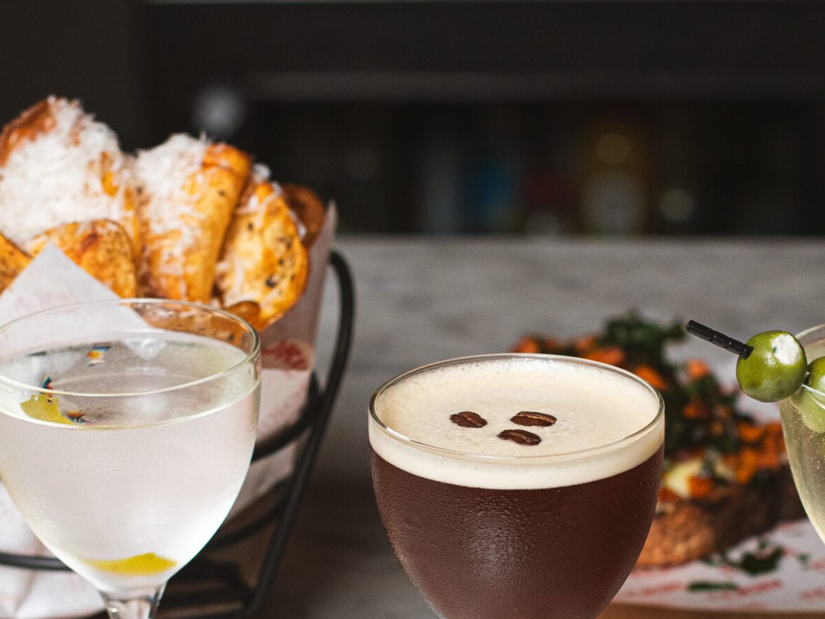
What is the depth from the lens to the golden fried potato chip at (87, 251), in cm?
96.2
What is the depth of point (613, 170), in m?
3.008
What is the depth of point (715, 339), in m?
0.809
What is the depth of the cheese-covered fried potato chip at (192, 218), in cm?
100.3
